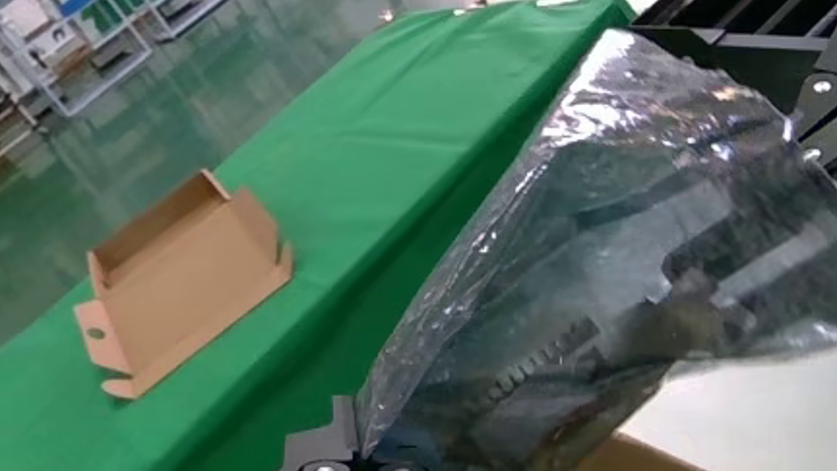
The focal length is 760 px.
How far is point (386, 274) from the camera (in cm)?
92.4
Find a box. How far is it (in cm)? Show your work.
Position in the image: (200, 258)
Edges: (87, 345), (262, 210)
Span in pixels = √((262 − 87)² + (345 − 210)²) = 221 px
Physical span ≈ 29.1 cm
Depth = focal length × physical span / span in pixels = 760 × 29.1 / 221 = 100.1 cm
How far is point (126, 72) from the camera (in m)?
6.79
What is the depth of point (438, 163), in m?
1.00
